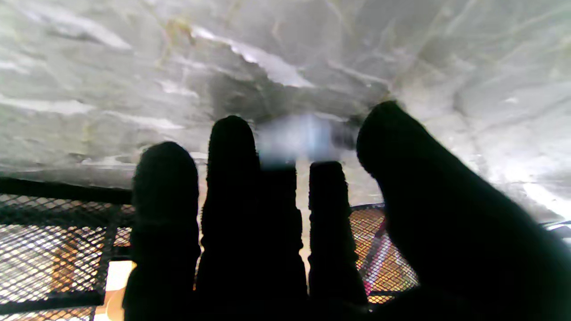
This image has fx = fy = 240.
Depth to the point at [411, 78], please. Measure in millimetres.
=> 77
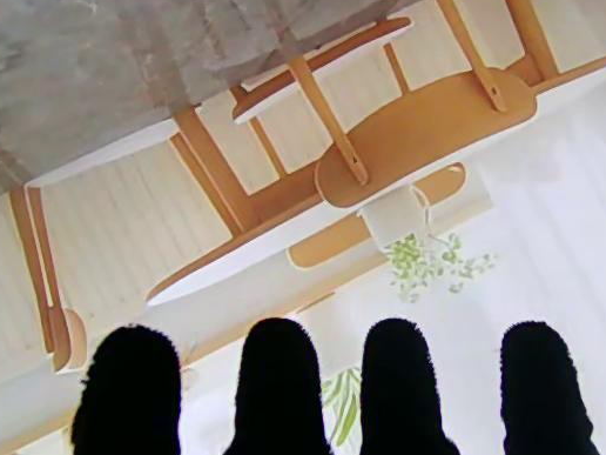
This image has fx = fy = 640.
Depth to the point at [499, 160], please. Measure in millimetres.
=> 461
